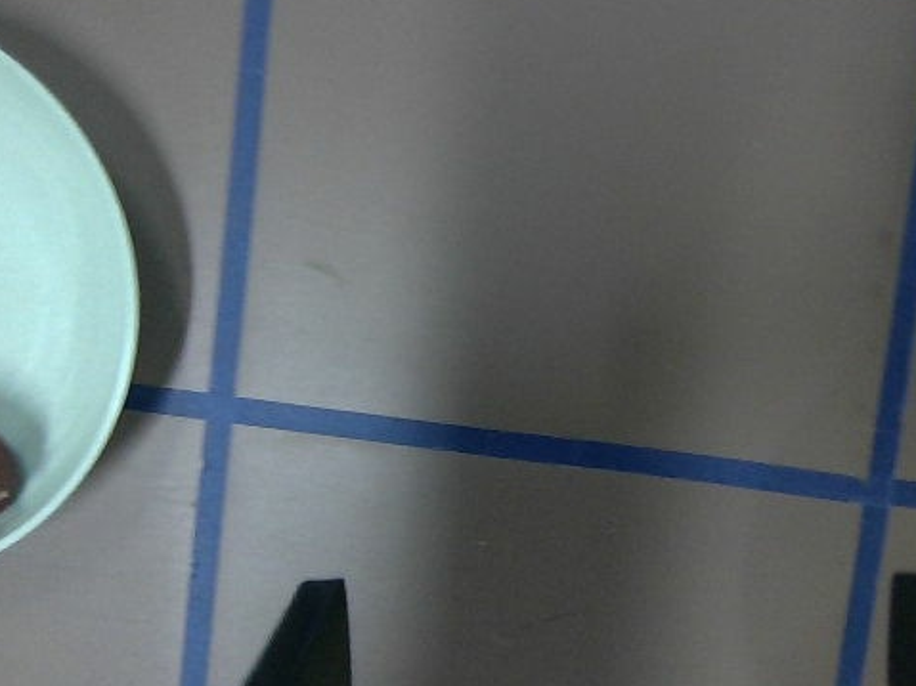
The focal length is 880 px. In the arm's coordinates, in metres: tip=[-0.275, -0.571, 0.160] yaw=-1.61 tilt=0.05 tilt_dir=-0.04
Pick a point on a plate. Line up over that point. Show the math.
Plate: at (31, 262)
Where the gripper would land: (579, 412)
Offset right in the picture ≈ -0.196 m
Offset up in the picture ≈ 0.057 m
Picture right, in the arm's axes = (cos(yaw), sin(yaw)) = (cos(-1.61), sin(-1.61)) = (-0.039, -0.999)
Picture up, in the arm's axes = (-sin(yaw), cos(yaw)) = (0.999, -0.039)
Move = offset right · picture right + offset up · picture up = -0.196 · (-0.039, -0.999) + 0.057 · (0.999, -0.039) = (0.065, 0.194) m
Target = tip + move = (-0.275, -0.571) + (0.065, 0.194) = (-0.210, -0.377) m
Distance to move = √(0.065² + 0.194²) = 0.205 m
Lined up before moving (within 0.02 m)? 0.205 ≥ 0.02, so no
